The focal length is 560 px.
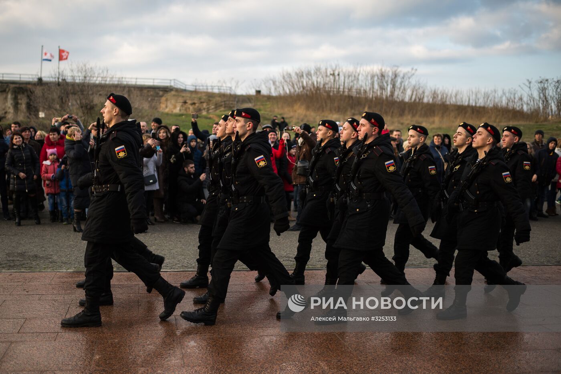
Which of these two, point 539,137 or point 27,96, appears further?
point 27,96

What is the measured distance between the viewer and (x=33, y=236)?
9805 mm

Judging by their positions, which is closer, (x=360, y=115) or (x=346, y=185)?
(x=346, y=185)

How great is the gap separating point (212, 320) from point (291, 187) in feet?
26.0

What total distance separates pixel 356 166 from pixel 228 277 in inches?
65.9

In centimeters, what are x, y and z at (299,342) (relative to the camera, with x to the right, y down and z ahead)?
(17, 136, 488)

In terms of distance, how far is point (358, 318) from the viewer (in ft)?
18.6

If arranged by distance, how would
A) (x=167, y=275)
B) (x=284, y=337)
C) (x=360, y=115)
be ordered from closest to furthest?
(x=284, y=337) < (x=167, y=275) < (x=360, y=115)

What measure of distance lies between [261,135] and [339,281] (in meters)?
1.64

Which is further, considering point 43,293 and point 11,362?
point 43,293

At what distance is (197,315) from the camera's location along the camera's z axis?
529 cm

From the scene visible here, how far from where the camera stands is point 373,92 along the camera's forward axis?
39188mm

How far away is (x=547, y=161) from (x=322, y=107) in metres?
26.8

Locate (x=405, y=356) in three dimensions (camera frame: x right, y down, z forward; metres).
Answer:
(1.03, 1.40, 4.60)

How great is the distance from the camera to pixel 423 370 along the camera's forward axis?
14.1 feet

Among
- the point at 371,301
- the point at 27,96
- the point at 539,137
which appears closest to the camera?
the point at 371,301

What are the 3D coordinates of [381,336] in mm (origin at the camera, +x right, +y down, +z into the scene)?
(926, 1363, 5113)

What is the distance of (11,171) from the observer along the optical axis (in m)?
11.2

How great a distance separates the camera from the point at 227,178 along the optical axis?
5609 mm

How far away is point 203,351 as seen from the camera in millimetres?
4609

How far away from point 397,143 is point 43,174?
329 inches

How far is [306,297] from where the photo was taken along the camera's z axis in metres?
6.21

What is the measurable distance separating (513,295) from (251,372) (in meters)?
3.22
